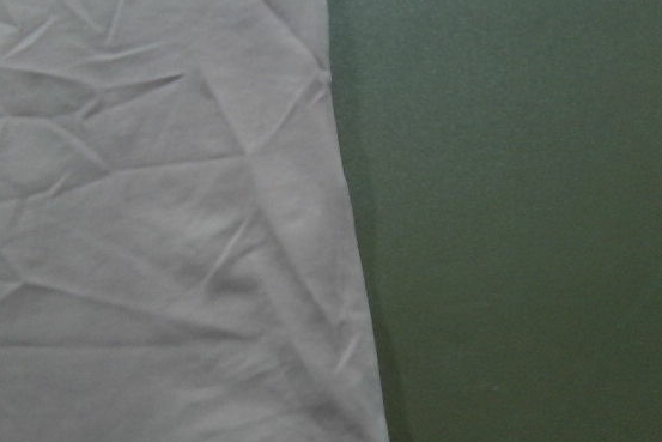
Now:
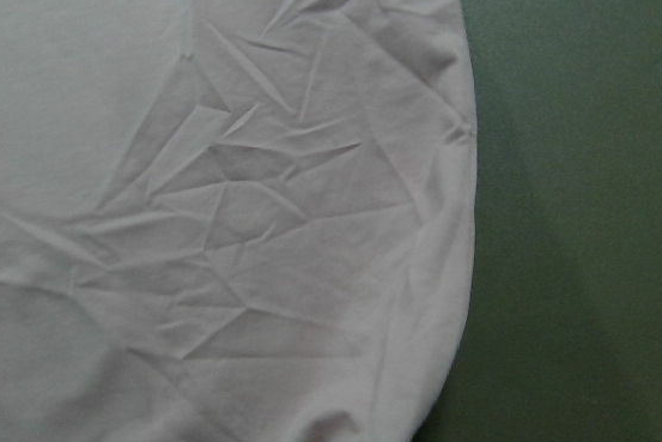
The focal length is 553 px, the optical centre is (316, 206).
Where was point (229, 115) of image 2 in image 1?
[15, 30]
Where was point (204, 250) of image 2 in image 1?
out of view
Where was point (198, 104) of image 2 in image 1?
out of view
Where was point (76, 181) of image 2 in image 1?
out of view
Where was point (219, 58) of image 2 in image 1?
out of view
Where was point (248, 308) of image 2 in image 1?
[25, 283]
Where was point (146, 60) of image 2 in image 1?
out of view
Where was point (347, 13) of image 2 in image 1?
out of view
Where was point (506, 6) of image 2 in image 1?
out of view
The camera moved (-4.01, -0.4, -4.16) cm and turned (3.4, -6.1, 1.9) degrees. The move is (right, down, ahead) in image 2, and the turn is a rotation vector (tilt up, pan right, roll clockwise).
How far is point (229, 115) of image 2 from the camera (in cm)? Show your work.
Match in image 1: (15, 30)
Lens distortion: small
Without the rotation = (15, 30) rotated by (-3.4, 6.1, -1.9) degrees = (87, 82)
Disparity in x = 87 - 229 = -142 px
Pixels from centre = 87 - 316 = -229 px
Depth = (focal length * move right - pixels from centre * move ahead) / disparity = (553 * (-4.01) - (-229) * (-4.16)) / (-142) = (-2217.53 - 952.64) / (-142) = -3170.17 / (-142) = 22.3 cm
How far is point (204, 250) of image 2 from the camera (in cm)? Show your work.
Match in image 1: out of view, so can't triangulate
Depth by eye ≈ 21.4 cm
